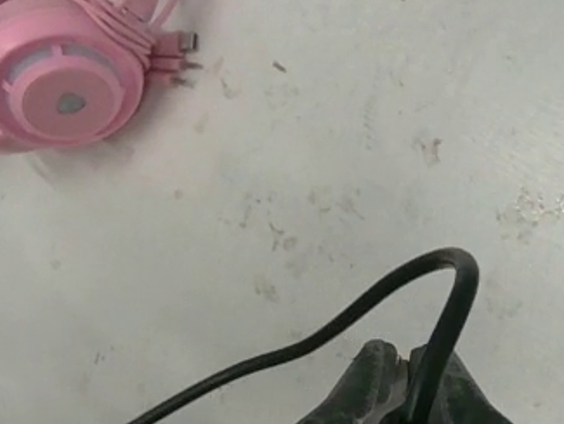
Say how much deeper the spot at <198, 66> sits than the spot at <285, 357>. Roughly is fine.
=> roughly 8 centimeters
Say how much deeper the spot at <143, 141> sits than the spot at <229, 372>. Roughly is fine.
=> roughly 8 centimeters
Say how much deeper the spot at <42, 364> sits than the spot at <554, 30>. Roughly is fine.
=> roughly 21 centimeters
